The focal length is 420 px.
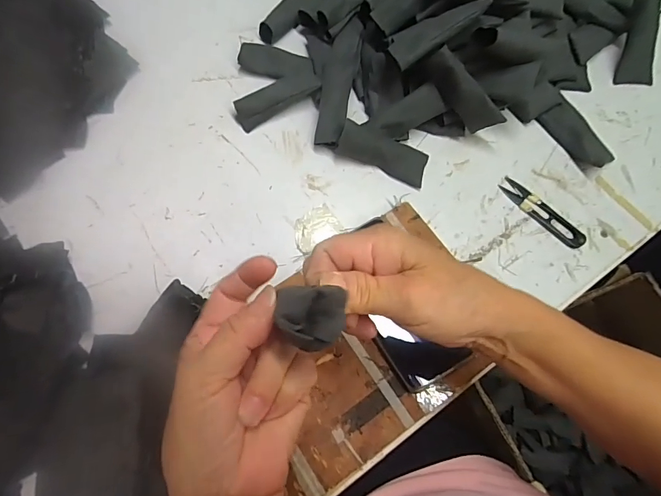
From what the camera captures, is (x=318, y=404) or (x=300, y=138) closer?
(x=318, y=404)

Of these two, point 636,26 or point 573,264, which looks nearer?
point 573,264

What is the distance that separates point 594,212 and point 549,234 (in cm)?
5.8

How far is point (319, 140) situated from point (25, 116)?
343mm

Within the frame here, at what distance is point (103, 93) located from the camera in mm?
501

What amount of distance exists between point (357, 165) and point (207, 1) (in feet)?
1.079

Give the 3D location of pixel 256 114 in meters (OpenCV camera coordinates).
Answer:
(-0.087, -0.158, 0.482)

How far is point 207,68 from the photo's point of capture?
522 millimetres

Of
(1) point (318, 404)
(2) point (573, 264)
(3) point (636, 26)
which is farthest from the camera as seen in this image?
(3) point (636, 26)

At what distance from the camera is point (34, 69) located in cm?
47.0

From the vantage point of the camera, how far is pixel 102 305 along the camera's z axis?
42.4 cm

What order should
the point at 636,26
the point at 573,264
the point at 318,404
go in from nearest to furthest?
1. the point at 318,404
2. the point at 573,264
3. the point at 636,26

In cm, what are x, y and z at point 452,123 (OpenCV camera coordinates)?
(13.8, -14.3, 47.2)

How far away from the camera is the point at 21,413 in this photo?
37.9 centimetres

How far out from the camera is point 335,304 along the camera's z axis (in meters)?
0.171

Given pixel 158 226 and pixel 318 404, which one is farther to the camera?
pixel 158 226

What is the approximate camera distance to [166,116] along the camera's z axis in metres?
0.498

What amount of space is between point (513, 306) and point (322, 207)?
264 millimetres

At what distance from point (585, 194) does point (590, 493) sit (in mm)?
713

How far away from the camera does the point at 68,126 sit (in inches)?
19.02

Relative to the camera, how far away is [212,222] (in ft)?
1.495

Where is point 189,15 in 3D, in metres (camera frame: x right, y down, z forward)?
(-0.193, -0.318, 0.549)

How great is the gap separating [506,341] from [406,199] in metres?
0.247
